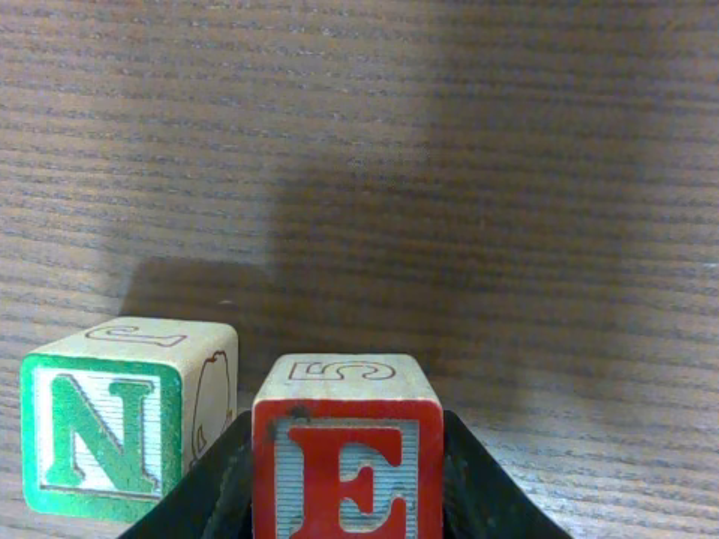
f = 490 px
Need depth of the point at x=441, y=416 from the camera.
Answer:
3.0 in
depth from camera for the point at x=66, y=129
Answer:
4.1 in
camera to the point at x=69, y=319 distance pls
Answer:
4.3 in
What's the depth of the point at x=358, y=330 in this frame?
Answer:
4.2 in
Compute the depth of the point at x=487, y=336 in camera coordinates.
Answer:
4.1 in
